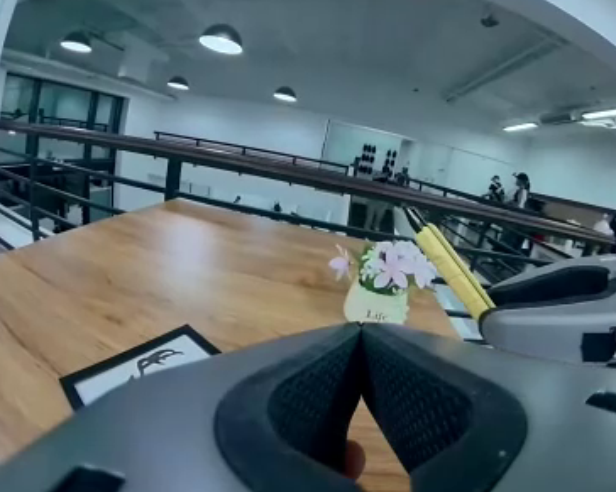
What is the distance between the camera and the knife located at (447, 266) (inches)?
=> 5.8 in
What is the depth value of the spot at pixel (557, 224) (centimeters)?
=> 99.5 cm
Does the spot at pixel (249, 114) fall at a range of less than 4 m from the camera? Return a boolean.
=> False
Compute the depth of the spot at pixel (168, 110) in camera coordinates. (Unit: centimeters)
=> 555.9 cm
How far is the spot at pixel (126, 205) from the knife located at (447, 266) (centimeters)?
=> 633.0 cm
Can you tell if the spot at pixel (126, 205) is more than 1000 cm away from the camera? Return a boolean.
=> False
